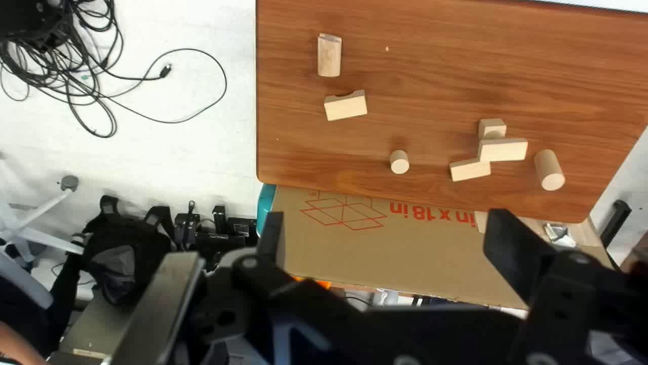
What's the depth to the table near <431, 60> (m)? 0.53 m.
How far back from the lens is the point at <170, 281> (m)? 0.10 m.
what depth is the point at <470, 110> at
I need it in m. 0.57 m.
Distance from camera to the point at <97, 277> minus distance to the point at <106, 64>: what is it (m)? 0.46 m.
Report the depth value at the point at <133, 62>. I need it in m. 1.45 m.
